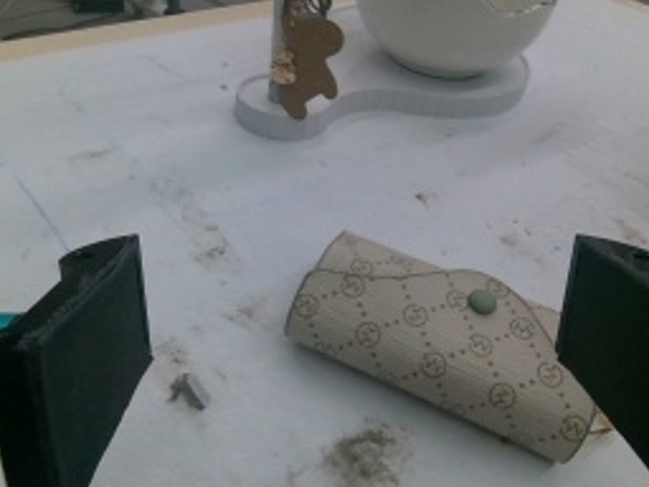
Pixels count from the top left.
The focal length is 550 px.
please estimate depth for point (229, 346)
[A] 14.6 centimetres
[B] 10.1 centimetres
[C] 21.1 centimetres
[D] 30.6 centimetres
[C]
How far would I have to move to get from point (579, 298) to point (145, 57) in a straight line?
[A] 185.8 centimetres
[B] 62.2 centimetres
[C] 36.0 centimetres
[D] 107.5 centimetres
[C]
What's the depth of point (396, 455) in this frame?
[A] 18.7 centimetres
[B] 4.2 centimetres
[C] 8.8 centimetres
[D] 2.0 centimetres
[A]
